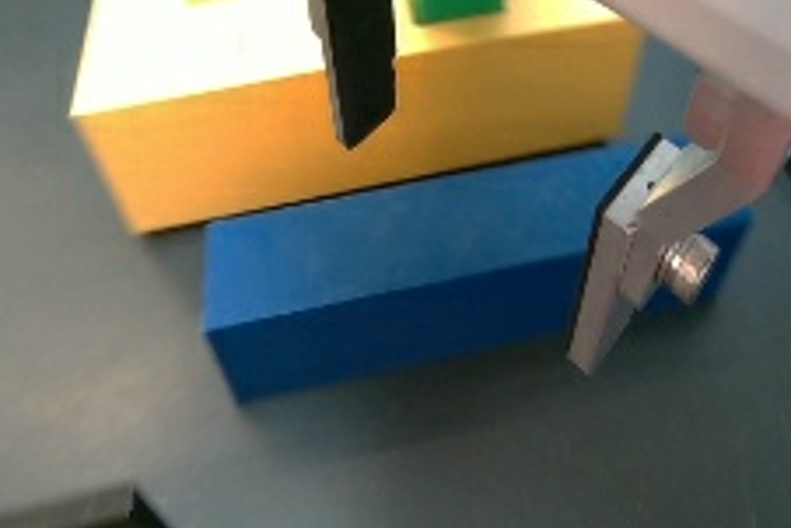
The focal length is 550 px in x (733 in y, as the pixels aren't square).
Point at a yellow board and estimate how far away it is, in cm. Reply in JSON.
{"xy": [201, 92], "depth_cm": 20.6}
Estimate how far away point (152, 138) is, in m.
0.21
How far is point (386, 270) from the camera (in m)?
0.19
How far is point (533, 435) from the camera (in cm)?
20.3
